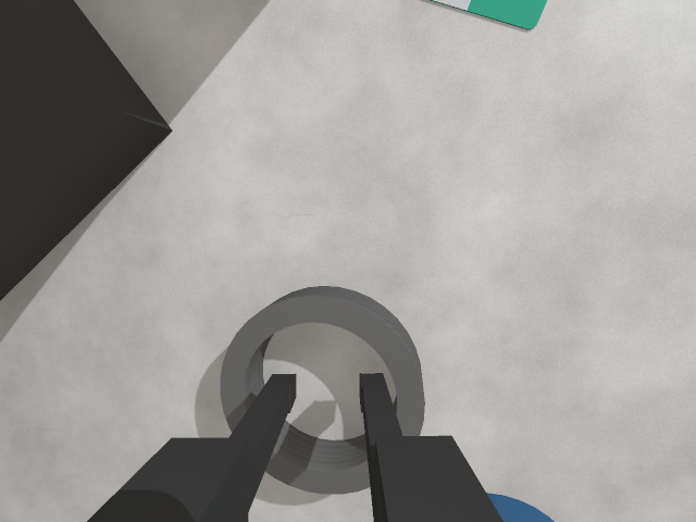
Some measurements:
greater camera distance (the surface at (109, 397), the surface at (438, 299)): the surface at (109, 397)
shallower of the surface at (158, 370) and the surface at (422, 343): the surface at (422, 343)
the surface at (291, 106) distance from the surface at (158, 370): 170 mm
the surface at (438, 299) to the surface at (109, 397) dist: 210 mm
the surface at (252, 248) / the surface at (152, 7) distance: 134 mm
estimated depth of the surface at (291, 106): 172 mm
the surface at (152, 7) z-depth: 177 mm
